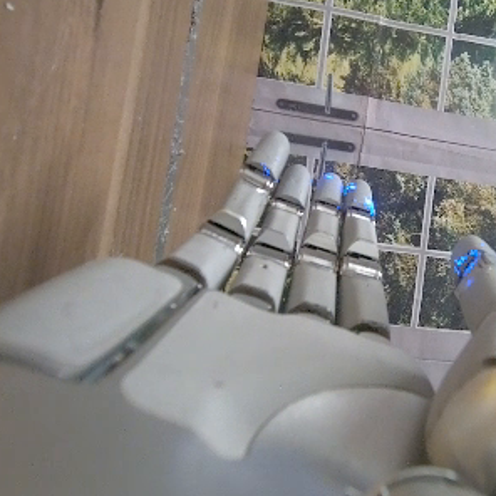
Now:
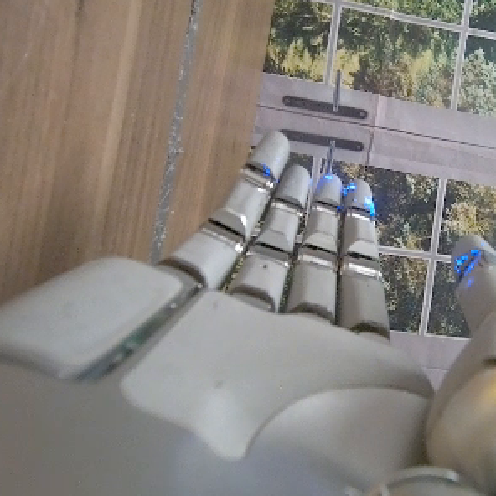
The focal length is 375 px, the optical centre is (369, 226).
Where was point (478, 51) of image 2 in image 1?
[463, 54]
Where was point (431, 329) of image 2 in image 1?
[422, 322]
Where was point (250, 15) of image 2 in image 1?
[245, 23]
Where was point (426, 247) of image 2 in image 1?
[416, 242]
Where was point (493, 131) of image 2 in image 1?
[479, 131]
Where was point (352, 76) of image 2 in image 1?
[343, 79]
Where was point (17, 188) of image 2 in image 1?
[45, 183]
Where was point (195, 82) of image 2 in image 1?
[194, 88]
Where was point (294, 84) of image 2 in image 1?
[287, 88]
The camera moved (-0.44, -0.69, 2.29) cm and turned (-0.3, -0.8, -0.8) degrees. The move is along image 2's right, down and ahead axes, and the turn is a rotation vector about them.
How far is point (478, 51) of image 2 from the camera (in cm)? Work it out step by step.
In image 1: (463, 54)
Lens distortion: small, but non-square pixels can throw off triangulation
Estimated depth ≈ 58.1 cm
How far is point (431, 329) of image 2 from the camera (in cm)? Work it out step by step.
In image 1: (422, 322)
Lens distortion: small, but non-square pixels can throw off triangulation
Estimated depth ≈ 59.6 cm
